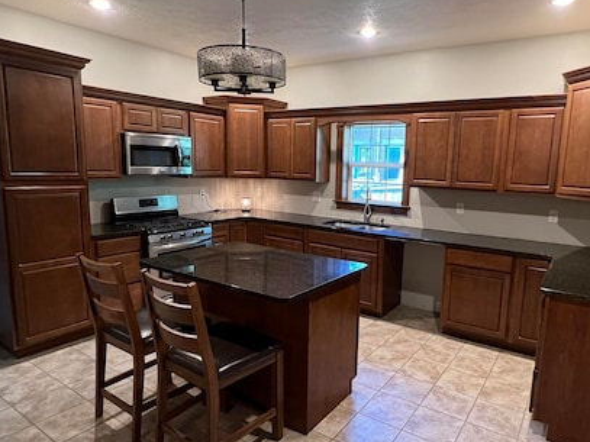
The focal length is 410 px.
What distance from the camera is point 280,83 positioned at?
2.78m

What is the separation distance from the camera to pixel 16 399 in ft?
9.36

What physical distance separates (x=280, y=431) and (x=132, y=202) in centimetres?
304

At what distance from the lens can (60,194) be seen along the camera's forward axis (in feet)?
11.4

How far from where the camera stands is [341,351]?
8.52ft

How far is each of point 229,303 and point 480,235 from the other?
8.58ft

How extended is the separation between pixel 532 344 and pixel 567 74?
220 centimetres

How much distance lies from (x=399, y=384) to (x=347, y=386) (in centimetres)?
44

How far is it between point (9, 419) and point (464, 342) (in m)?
3.36

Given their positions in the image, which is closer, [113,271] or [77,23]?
[113,271]

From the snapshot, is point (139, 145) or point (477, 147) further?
point (139, 145)

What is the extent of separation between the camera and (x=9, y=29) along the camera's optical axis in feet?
11.9

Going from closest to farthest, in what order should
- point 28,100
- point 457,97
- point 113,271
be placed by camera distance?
point 113,271, point 28,100, point 457,97

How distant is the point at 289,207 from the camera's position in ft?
18.1

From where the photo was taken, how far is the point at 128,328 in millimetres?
2287

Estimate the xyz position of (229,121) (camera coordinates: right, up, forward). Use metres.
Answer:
(-0.77, 1.23, 5.13)

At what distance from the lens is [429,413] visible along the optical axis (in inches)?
99.8

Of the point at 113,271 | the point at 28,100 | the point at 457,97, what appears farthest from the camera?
the point at 457,97

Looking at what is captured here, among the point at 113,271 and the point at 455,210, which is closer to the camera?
the point at 113,271

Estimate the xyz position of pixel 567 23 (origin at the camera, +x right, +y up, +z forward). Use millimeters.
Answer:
(2254, 1625, 3153)

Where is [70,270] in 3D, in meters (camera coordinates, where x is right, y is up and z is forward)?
(-1.83, -0.41, 3.59)

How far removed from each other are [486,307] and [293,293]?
214 centimetres

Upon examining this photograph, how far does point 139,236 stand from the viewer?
160 inches
